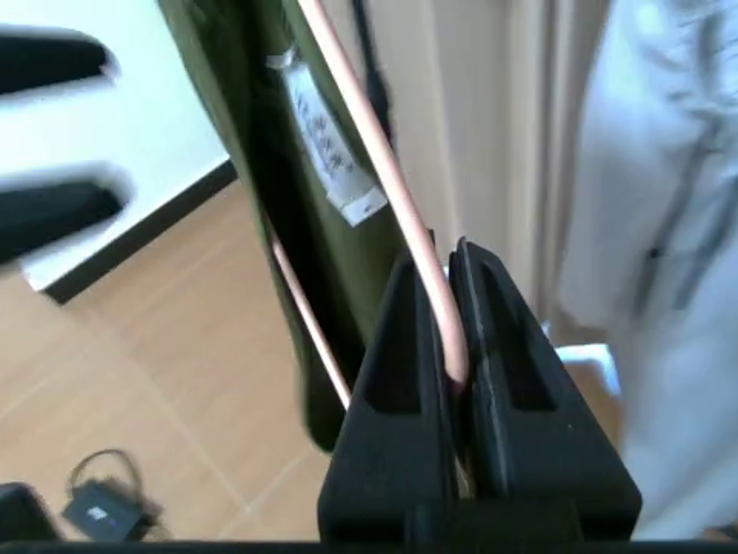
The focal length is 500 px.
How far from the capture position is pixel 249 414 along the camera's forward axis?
129.0cm

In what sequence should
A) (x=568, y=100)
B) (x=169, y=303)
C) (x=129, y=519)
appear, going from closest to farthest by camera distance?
(x=568, y=100) < (x=129, y=519) < (x=169, y=303)

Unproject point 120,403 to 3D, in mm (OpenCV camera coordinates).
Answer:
(-681, 350, 1422)

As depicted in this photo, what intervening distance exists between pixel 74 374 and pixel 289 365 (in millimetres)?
690

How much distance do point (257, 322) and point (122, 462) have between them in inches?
19.01

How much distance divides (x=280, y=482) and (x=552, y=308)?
735mm

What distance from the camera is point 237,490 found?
1.177m

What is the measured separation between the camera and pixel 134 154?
1.693 meters

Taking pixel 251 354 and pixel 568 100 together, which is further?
pixel 251 354

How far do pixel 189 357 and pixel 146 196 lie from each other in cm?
66.7

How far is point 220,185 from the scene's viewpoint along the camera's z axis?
1869mm

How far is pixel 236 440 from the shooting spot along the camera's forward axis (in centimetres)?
125.7

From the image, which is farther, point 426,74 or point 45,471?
point 45,471

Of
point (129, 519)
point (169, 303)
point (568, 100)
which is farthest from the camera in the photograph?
point (169, 303)

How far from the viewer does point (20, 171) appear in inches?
59.81

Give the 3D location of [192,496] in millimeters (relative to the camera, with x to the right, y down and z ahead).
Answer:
(-411, 516, 1199)

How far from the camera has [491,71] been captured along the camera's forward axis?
0.720 meters

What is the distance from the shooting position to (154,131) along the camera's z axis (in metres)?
1.688

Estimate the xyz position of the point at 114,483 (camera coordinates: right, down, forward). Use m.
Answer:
(-0.628, 0.514, 1.278)

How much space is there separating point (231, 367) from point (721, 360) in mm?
1248

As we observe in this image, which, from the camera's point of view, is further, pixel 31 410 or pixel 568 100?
pixel 31 410

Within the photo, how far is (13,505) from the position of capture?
18.14 inches

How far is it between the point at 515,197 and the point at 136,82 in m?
1.270
